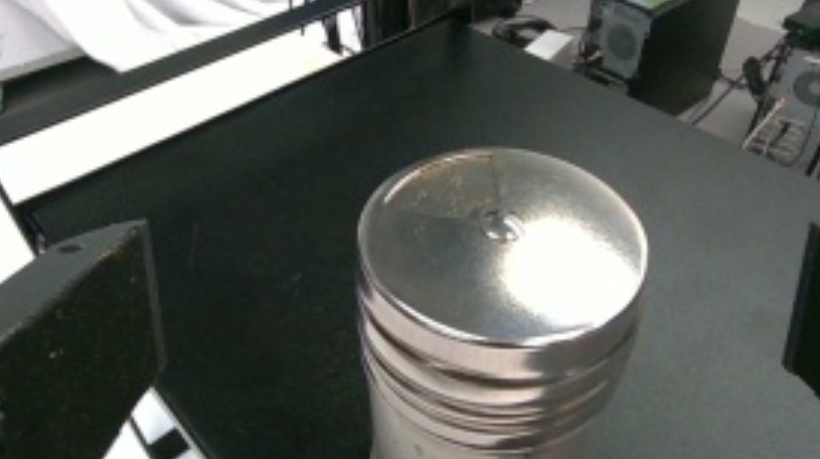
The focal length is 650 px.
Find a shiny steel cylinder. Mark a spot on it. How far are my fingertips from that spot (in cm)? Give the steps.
Where the fingertips would meet: at (462, 241), depth: about 11.2 cm
Shiny steel cylinder: at (502, 242), depth: about 8.7 cm
Ahead = object depth - fingertip depth = 8.7 - 11.2 = -2.5 cm
Right of the fingertips: about 0.3 cm
Down from the fingertips: about -0.1 cm
Straight-line distance = sqrt(ahead^2 + right^2 + down^2) = sqrt((-2.5)^2 + 0.3^2 + (-0.1)^2) = 2.5 cm
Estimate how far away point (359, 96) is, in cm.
26.5
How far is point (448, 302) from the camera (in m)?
0.080
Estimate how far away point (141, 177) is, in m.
0.227
